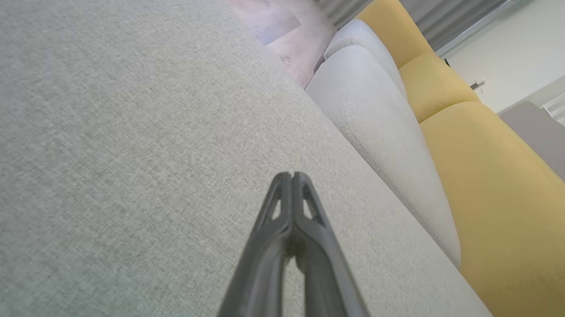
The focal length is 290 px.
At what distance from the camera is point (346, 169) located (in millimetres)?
350

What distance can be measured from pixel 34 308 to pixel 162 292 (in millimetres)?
48

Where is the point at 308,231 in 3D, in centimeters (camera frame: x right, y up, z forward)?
(0.7, -1.9, 7.5)

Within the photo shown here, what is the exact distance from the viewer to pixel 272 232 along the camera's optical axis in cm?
7.5

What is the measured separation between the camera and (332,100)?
765mm

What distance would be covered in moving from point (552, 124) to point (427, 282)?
1549 millimetres

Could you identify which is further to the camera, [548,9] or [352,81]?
[548,9]

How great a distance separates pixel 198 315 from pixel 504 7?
3.862m

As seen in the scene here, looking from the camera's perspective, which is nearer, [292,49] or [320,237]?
[320,237]

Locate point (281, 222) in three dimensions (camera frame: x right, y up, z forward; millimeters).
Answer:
(0, -17, 77)

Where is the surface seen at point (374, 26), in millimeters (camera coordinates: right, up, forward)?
(802, 1162, 2511)

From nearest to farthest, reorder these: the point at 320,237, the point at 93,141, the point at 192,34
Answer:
the point at 320,237 → the point at 93,141 → the point at 192,34

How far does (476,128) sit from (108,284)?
1466mm

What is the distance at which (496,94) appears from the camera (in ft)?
5.961

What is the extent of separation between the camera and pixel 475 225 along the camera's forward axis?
0.869 m

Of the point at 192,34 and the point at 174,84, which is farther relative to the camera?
the point at 192,34

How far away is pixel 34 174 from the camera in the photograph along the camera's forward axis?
0.407ft

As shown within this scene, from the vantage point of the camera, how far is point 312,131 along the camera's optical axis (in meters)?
0.341

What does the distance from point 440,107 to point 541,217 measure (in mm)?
995

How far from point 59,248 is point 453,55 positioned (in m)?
3.383

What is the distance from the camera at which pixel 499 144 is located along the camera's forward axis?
3.550 feet

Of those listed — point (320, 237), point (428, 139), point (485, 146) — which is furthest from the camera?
point (428, 139)

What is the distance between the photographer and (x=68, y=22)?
0.175 metres
